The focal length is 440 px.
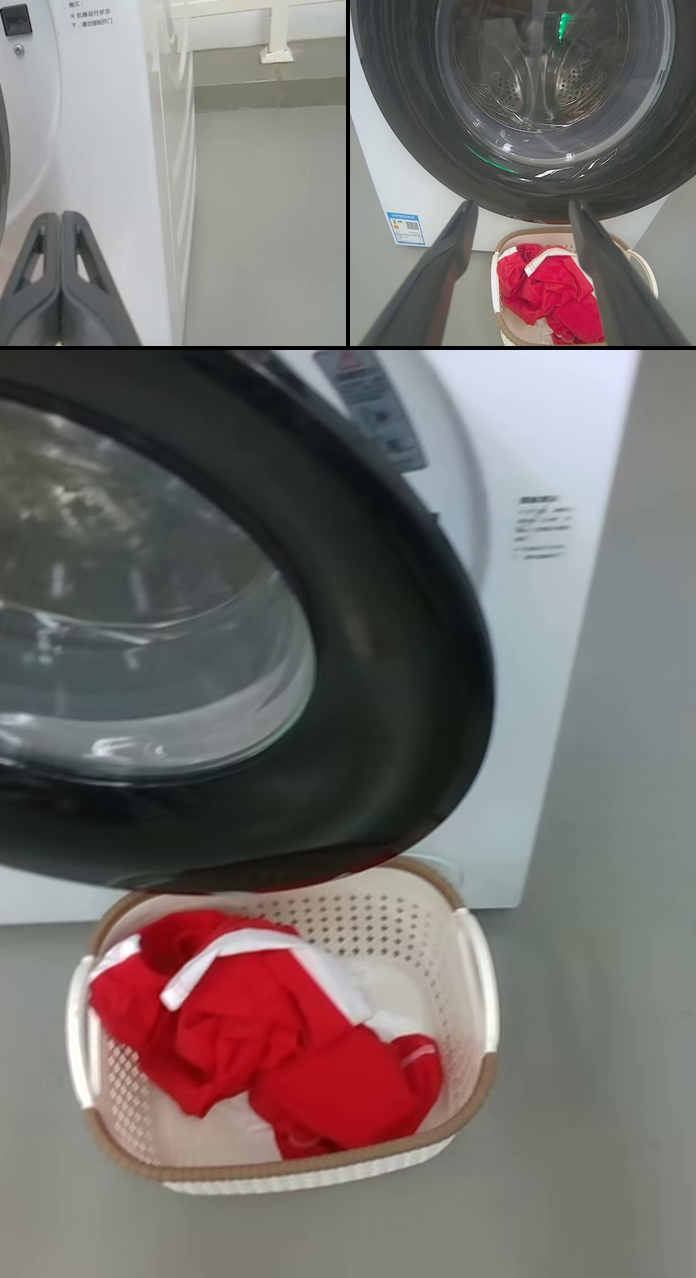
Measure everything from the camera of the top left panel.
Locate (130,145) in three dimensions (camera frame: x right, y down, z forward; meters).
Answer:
(-0.033, -0.022, 0.350)

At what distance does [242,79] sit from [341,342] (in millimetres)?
634

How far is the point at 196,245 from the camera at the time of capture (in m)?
0.759

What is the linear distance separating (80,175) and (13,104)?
85 millimetres

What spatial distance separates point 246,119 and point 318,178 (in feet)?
0.810

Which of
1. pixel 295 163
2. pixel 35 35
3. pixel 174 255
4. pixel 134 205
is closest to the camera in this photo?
pixel 35 35

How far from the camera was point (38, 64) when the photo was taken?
0.332 metres

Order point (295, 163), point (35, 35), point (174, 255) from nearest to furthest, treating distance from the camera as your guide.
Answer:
1. point (35, 35)
2. point (174, 255)
3. point (295, 163)

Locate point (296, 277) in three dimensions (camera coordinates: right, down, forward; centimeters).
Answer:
(16.8, 14.8, 70.1)

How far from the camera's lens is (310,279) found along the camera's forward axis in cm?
69.8

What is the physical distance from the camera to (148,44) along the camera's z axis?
316 mm

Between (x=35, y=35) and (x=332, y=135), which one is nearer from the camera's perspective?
(x=35, y=35)

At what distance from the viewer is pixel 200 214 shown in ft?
2.688

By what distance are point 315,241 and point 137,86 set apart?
0.524 metres

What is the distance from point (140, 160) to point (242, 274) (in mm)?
404

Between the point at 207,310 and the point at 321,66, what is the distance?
2.289 feet

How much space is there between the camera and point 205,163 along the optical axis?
3.106 feet

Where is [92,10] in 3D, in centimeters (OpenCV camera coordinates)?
(-5.3, -11.1, 29.0)

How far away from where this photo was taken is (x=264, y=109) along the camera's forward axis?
110.6cm

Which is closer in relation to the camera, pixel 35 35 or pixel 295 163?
pixel 35 35

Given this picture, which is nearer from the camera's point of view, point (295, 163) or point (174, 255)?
point (174, 255)

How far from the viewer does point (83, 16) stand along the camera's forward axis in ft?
0.958

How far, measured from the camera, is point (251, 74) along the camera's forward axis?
3.610 feet
